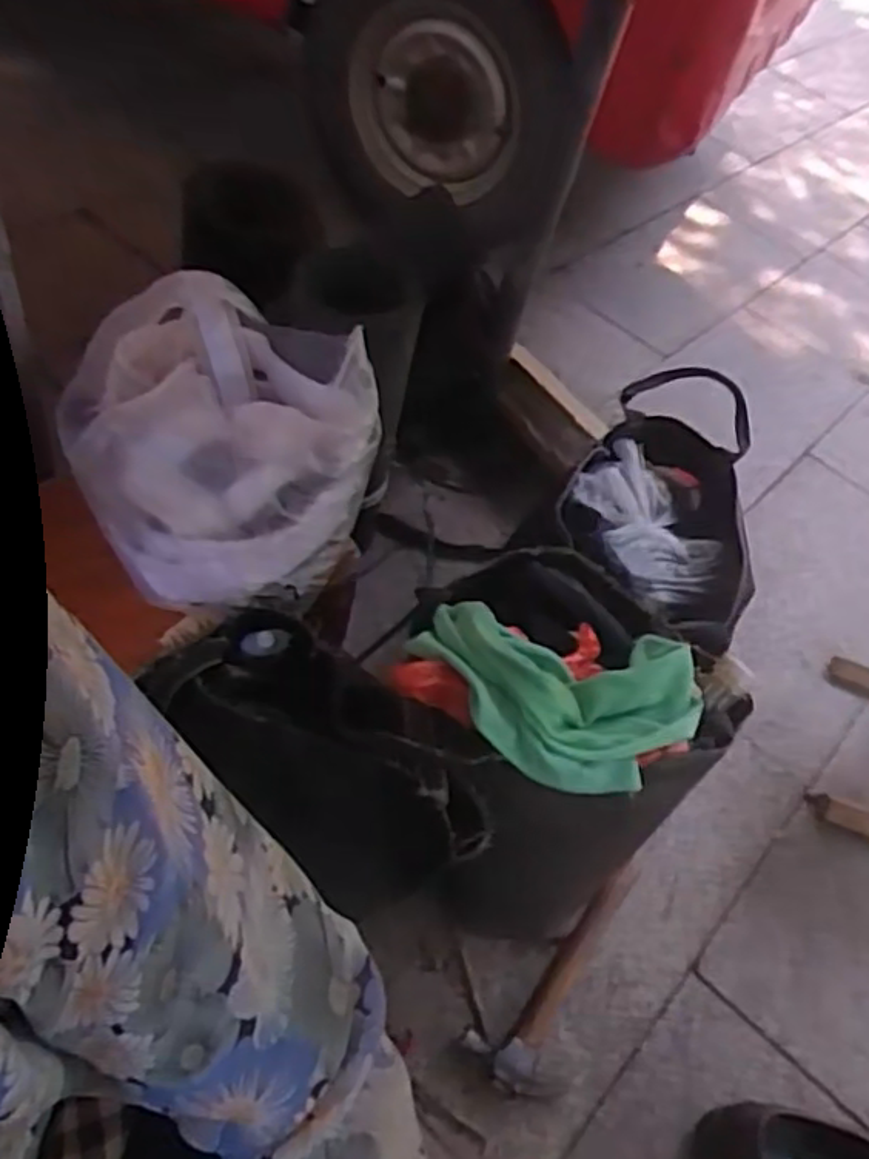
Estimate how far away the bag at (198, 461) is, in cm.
83.5
